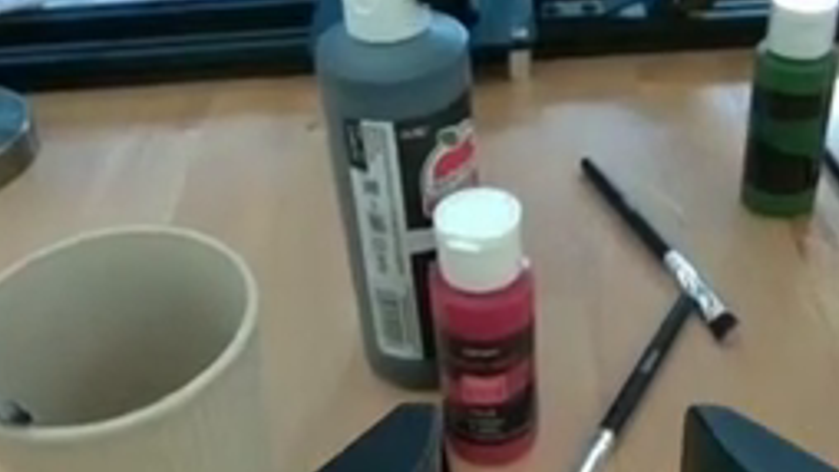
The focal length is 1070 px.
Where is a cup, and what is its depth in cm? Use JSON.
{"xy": [100, 348], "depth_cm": 32.4}
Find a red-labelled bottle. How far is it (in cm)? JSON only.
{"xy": [483, 292], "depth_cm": 33.1}
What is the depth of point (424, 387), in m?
0.407
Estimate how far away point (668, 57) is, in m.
0.603
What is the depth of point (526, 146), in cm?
53.8
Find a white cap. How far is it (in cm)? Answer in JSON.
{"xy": [474, 216], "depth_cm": 32.6}
